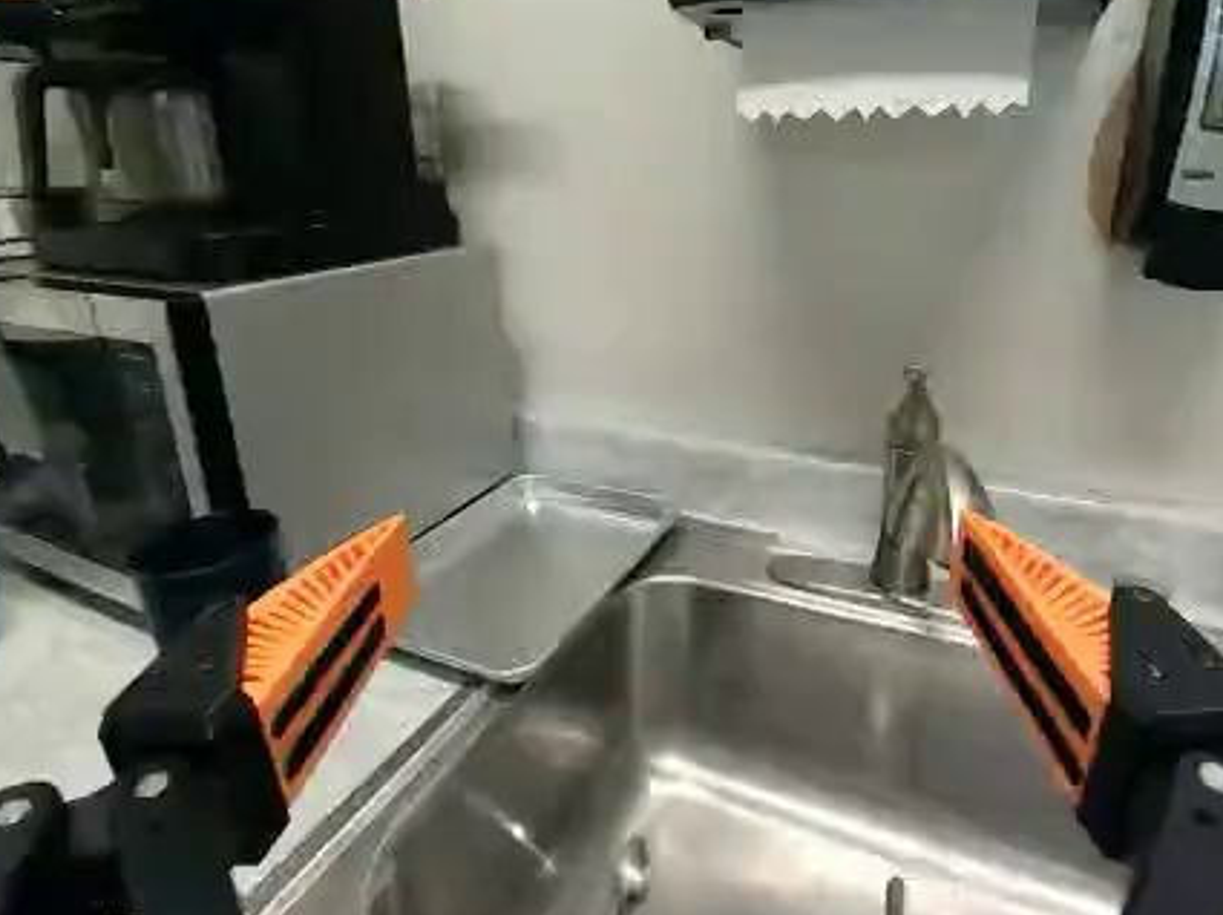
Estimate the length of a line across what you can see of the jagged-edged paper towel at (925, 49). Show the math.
Real size ~ 19.9 cm
Endpoints: (741, 56), (1032, 46)
Size in pixels = sqrt((1032 - 741)**2 + (56 - 46)**2) = 291 px
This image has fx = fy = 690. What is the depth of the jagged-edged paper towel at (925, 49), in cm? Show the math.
Depth = focal length * real size / size in pixels = 690 * 19.9 / 291 = 47.2 cm
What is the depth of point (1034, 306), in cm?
66.0
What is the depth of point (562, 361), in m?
0.890
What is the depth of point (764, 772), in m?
0.697
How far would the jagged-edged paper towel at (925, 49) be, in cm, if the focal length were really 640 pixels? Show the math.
Depth = focal length * real size / size in pixels = 640 * 19.9 / 291 = 43.8 cm
